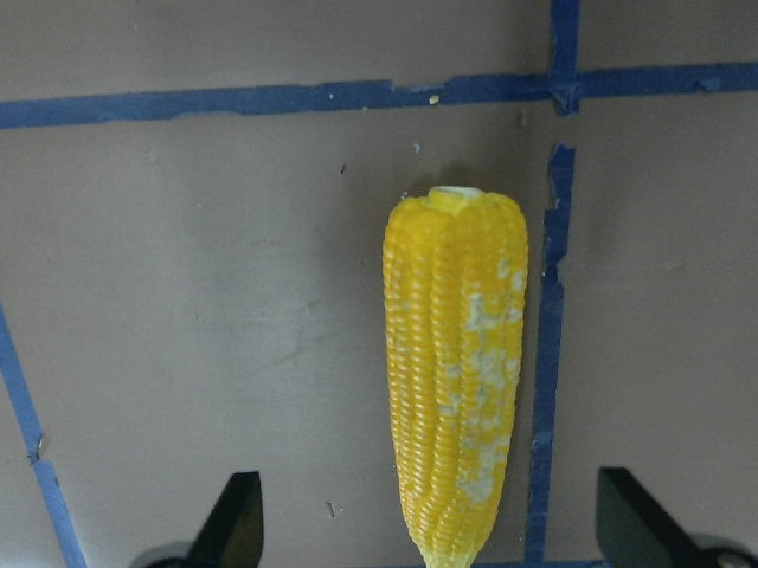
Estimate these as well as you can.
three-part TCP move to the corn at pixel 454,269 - 1.1 centimeters right, 6.1 centimeters up and 2.7 centimeters forward.
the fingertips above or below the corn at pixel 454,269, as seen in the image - Below.
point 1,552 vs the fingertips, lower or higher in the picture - Lower.
